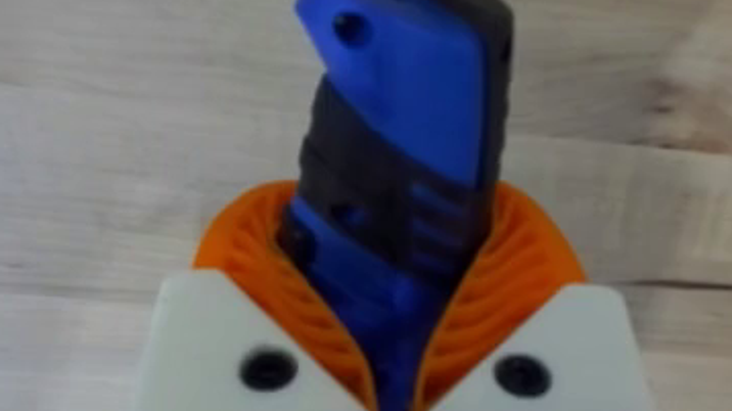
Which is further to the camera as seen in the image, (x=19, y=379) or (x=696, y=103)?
(x=19, y=379)

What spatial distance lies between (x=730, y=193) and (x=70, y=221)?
26.3 centimetres

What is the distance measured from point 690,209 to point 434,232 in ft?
0.579

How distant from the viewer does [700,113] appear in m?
0.282

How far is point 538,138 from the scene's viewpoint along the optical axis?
0.938ft

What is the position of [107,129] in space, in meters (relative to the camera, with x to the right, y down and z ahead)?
(-0.099, -0.029, 0.286)

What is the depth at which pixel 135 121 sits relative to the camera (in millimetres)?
285

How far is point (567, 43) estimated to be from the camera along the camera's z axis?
0.892 feet

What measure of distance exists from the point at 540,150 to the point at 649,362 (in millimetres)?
111

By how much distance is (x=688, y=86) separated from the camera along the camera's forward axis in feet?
0.911

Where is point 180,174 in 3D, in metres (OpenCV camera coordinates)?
(-0.072, -0.012, 0.293)

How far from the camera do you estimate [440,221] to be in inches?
6.36

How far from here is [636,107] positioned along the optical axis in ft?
0.922

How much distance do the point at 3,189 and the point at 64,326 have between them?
6.4 cm

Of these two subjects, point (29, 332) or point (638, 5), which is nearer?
point (638, 5)

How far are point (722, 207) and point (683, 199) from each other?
0.016m

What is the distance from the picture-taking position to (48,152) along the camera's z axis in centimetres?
29.0

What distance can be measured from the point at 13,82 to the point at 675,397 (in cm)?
30.3

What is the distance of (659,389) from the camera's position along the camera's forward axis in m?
0.330

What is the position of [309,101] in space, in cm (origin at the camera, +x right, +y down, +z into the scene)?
(-2.1, -3.9, 28.1)
